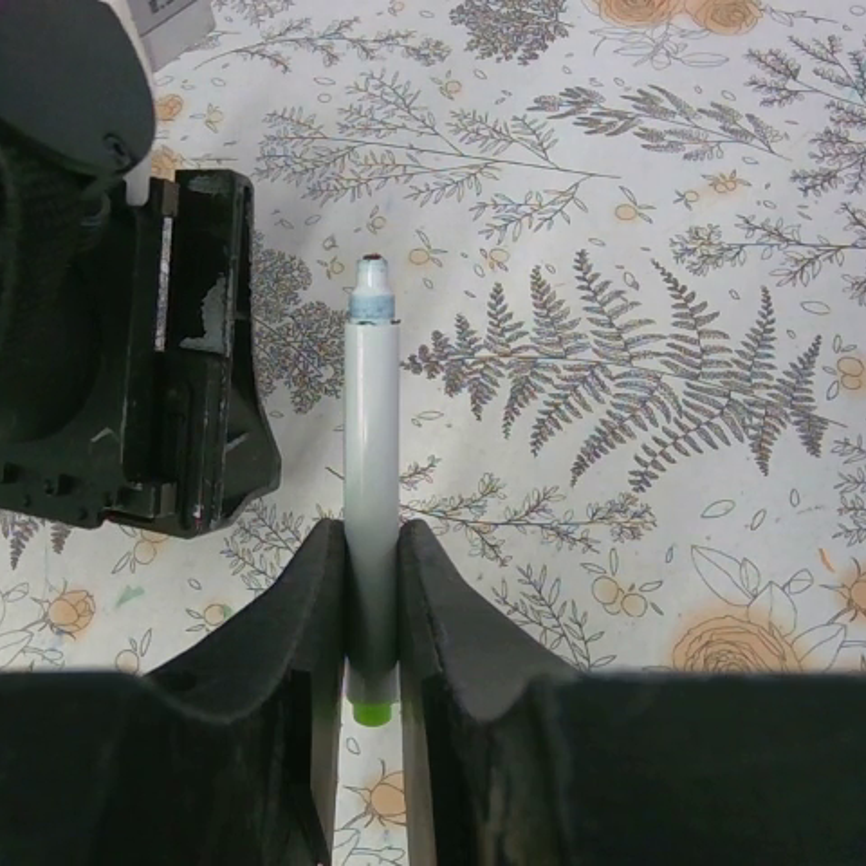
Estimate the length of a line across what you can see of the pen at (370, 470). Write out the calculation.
True size ≈ 8.0 cm
Opposite edges: (370, 255), (370, 726)
Size in the image = 726 - 255 = 471 px
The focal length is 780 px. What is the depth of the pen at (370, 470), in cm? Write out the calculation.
Depth = focal length * true size / size in the image = 780 * 8.0 / 471 = 13.2 cm
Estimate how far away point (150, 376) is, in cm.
20.3
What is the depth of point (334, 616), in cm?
11.0
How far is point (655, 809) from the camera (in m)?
0.030
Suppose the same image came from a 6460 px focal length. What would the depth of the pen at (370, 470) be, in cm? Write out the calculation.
Depth = focal length * true size / size in the image = 6460 * 8.0 / 471 = 109.7 cm
